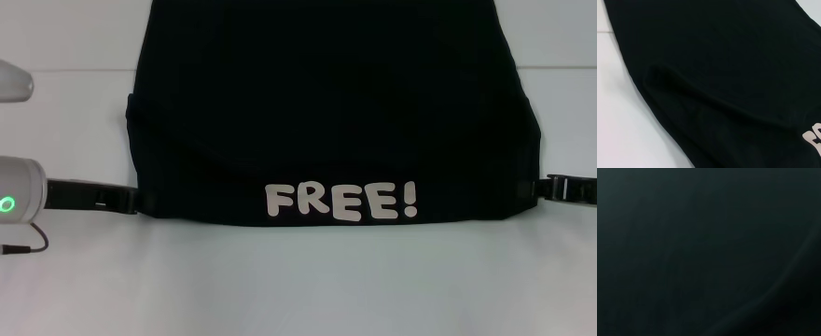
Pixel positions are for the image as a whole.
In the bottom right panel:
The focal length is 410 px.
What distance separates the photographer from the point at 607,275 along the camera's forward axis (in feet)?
1.455

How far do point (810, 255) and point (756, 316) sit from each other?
0.058 m

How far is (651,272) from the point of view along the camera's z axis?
1.323ft

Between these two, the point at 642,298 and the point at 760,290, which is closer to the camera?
the point at 760,290

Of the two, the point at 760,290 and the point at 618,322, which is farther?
the point at 618,322

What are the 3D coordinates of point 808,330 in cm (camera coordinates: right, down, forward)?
(6.6, 5.2, 26.7)

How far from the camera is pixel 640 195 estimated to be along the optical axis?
20.45 inches

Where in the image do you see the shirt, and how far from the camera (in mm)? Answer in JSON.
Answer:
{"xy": [719, 240], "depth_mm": 375}

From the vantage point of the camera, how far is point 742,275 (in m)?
0.329

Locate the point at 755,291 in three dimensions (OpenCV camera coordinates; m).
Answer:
(0.036, 0.030, 0.311)

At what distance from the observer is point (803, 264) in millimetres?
287

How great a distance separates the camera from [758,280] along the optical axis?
0.316 m

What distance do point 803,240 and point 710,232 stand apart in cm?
10.4

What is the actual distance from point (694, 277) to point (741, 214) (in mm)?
74

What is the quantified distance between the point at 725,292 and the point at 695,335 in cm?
4.2

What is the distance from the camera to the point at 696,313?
1.084 feet

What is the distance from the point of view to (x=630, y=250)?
45.0cm

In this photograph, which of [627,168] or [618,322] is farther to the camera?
[627,168]
